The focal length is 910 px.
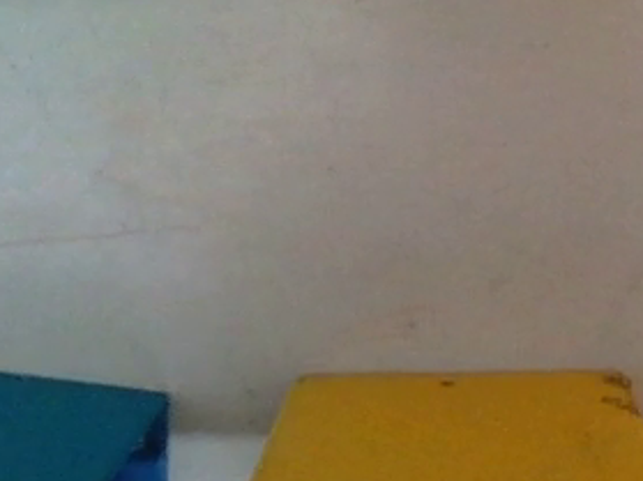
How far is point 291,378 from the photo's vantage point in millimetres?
107

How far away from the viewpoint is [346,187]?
0.325 ft

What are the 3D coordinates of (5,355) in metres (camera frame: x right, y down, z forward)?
(-0.036, 0.013, 0.113)

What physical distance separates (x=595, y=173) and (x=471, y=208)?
1.4cm

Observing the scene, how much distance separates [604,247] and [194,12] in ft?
0.164

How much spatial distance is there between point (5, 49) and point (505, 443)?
0.218 ft

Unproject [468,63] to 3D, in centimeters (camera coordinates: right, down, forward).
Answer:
(1.5, -1.8, 9.2)

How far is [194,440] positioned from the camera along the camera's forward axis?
0.369ft

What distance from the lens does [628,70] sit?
8.9 cm

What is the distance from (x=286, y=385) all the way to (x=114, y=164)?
0.032 metres

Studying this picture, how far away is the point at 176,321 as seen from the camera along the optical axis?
0.108 metres

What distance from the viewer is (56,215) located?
0.348 feet

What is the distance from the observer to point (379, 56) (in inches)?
3.69

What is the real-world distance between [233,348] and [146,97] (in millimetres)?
30

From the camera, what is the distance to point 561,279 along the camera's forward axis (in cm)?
9.8

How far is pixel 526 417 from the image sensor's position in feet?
0.305

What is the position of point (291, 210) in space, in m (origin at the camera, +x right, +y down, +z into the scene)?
(-0.003, -0.003, 0.101)
